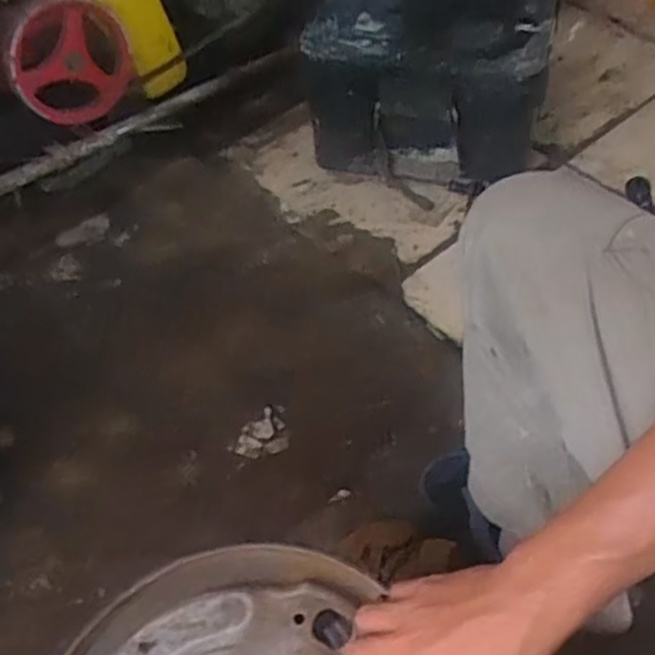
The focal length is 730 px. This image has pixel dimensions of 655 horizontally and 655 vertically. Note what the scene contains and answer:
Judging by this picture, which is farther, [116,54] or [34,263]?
[34,263]

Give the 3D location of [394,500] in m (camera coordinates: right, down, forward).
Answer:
(0.080, 0.206, 0.868)

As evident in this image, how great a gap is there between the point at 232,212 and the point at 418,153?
1.041 ft

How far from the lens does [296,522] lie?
0.879 metres

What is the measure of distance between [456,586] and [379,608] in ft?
0.194

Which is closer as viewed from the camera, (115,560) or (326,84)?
(115,560)

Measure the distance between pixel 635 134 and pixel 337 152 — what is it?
50.5cm

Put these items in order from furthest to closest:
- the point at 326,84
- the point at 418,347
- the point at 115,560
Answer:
the point at 326,84, the point at 418,347, the point at 115,560

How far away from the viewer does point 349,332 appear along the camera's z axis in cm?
103.1

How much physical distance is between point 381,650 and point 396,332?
1.955ft

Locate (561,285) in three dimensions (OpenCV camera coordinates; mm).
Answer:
(149, -27, 458)

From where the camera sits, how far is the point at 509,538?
69.6cm

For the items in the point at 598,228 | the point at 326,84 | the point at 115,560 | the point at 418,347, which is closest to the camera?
the point at 598,228

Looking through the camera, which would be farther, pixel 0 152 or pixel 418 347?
pixel 0 152

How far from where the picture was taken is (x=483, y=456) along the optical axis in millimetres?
668

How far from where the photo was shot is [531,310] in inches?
18.74

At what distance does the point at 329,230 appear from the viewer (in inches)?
45.45

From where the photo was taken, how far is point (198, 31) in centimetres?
118.6

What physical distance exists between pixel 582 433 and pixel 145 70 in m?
0.919

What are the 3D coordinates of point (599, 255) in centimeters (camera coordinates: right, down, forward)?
(16.9, -4.5, 44.8)

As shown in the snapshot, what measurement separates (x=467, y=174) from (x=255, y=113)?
1.217 feet

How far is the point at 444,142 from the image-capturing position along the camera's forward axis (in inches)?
44.81

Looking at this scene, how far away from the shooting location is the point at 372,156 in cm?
120.5
